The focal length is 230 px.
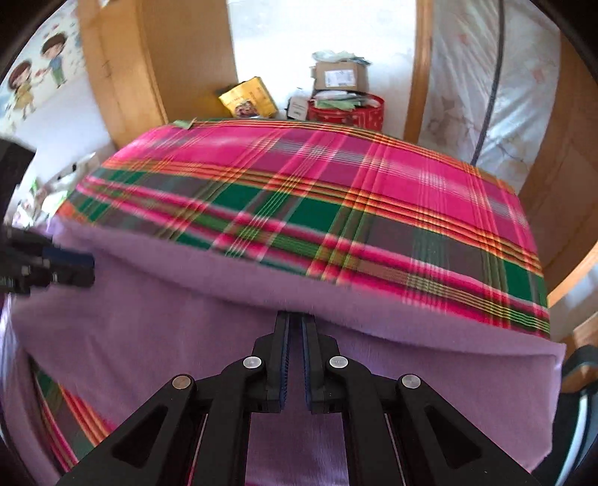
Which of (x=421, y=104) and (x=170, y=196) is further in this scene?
(x=421, y=104)

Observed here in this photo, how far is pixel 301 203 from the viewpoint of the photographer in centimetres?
19.5

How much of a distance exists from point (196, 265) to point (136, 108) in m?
1.186

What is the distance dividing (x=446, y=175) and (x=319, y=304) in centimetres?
22.8

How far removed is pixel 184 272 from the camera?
0.464 feet

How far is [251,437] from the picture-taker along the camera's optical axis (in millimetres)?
86

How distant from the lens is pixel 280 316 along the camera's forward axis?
11.3 cm

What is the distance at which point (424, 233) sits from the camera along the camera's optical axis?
0.546ft

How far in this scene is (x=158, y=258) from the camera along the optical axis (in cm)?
14.9

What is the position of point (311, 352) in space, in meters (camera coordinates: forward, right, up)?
(0.083, 0.005, -0.036)

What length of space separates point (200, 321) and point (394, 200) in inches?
7.26

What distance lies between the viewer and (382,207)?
7.36 inches

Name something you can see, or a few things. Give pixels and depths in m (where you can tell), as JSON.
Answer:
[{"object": "black chair", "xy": [566, 418]}, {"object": "purple cloth", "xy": [186, 318], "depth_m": 0.128}]

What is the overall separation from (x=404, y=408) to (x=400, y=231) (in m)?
0.142

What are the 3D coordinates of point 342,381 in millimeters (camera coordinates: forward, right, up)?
(68, 15, -41)

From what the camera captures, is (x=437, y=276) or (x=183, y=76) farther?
(x=183, y=76)

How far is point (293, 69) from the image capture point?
868 millimetres
